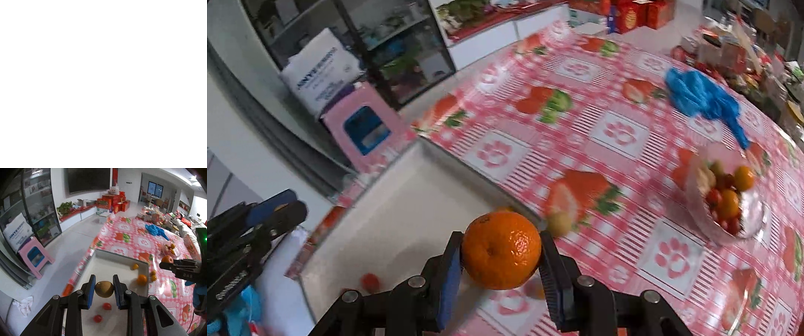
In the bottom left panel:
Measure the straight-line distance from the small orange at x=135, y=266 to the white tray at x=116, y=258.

About 7.8 centimetres

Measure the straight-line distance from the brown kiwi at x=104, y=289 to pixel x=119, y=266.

About 20.6 centimetres

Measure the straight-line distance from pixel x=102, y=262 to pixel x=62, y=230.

About 139.0 centimetres

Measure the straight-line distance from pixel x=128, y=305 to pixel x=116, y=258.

About 24.5 centimetres

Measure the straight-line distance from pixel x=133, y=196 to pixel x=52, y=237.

About 450.4 centimetres

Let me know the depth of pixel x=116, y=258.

About 30.5 centimetres

